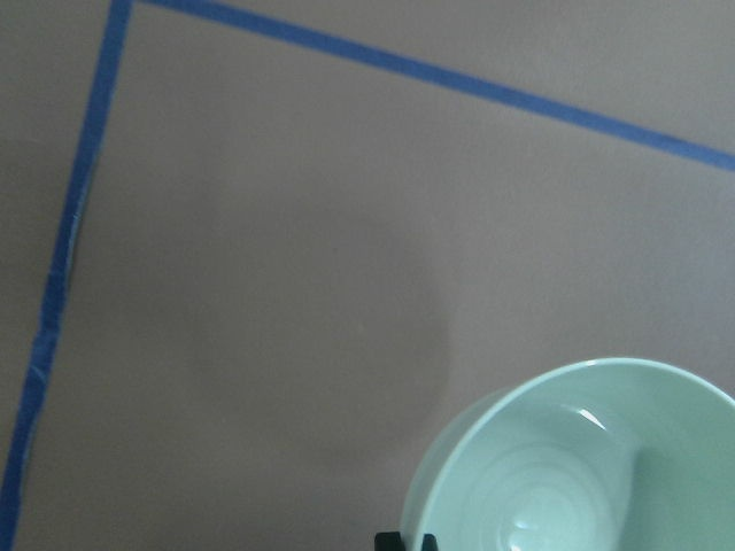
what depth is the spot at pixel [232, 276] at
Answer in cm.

Approx. 26 centimeters.

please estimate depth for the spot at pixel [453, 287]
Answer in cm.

Approx. 28 centimeters.

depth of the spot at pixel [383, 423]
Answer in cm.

Approx. 27 centimeters.

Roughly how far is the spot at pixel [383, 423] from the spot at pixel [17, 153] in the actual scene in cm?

Approx. 21 centimeters.

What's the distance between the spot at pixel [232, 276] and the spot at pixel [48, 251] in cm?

Approx. 8 centimeters.

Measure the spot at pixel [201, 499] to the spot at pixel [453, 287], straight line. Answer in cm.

Approx. 16 centimeters.

